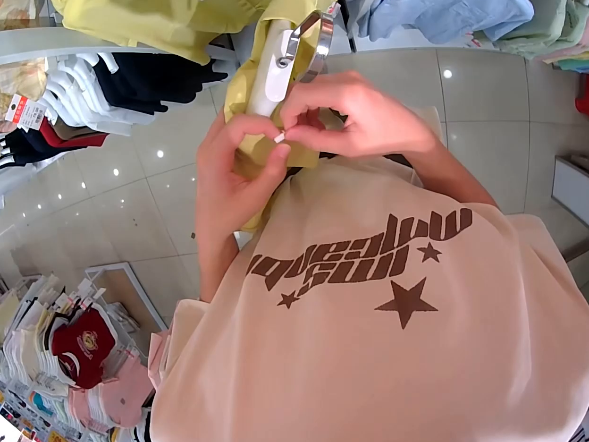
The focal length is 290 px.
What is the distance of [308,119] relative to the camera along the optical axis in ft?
0.973

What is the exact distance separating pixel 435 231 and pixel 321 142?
136 millimetres

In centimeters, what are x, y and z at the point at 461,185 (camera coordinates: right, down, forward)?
(20.3, -4.6, 30.9)

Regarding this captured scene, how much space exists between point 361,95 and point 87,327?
1945 millimetres

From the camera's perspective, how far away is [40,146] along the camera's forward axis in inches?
31.06

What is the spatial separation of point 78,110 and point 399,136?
887 millimetres

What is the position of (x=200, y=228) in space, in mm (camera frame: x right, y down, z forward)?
(-103, 7, 305)

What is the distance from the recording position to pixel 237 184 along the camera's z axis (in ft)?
0.887

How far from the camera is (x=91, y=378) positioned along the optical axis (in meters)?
1.271

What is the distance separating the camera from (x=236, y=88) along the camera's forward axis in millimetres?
255

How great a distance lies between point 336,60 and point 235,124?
1.352m

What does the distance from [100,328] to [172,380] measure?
174.2 centimetres

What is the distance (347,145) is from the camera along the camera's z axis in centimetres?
25.6

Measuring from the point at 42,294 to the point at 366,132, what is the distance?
2.314m

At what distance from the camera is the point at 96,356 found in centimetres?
137.7

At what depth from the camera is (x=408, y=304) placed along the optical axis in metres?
0.206

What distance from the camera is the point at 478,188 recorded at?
337mm

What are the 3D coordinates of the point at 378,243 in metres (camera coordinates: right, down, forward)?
(0.081, 0.021, 0.272)
